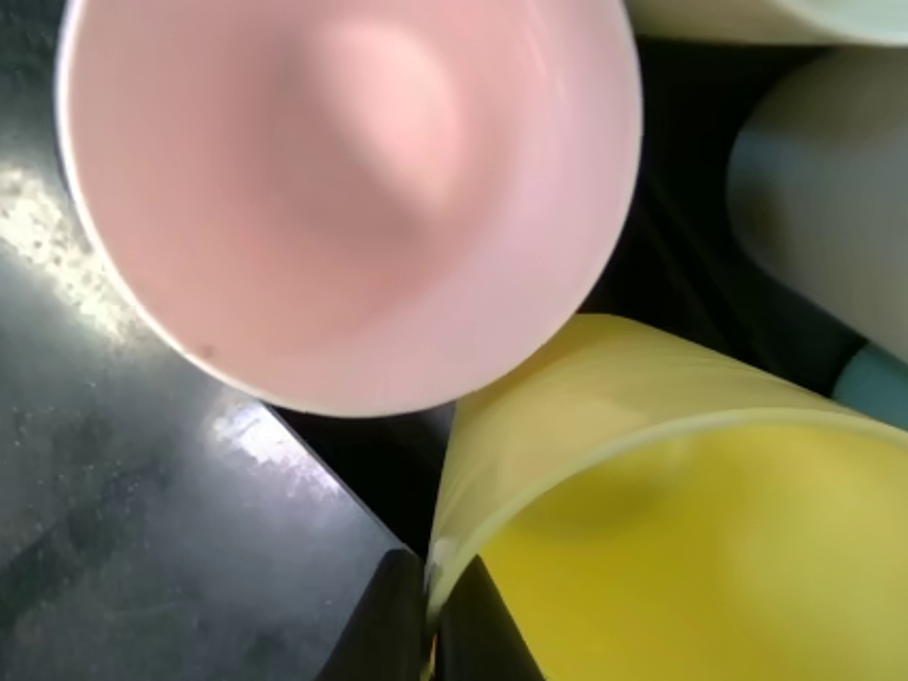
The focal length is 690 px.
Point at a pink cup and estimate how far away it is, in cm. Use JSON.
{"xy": [353, 160], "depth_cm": 14.6}
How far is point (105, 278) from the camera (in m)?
0.180
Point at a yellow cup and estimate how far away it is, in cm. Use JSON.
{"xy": [773, 575], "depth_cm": 13.0}
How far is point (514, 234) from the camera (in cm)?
11.3
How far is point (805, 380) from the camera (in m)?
0.201
